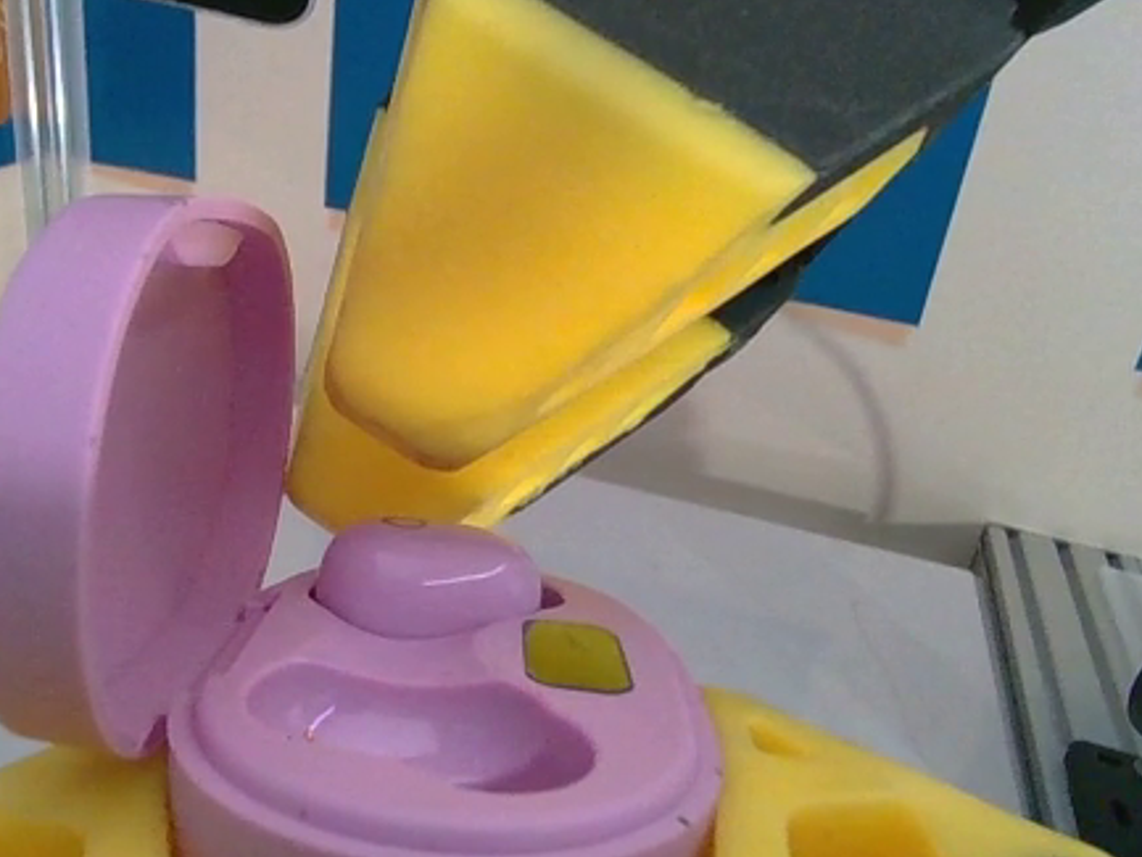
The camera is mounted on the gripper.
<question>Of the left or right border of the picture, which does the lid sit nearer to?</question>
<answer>left</answer>
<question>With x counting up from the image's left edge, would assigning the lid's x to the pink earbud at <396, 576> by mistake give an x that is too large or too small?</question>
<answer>too small</answer>
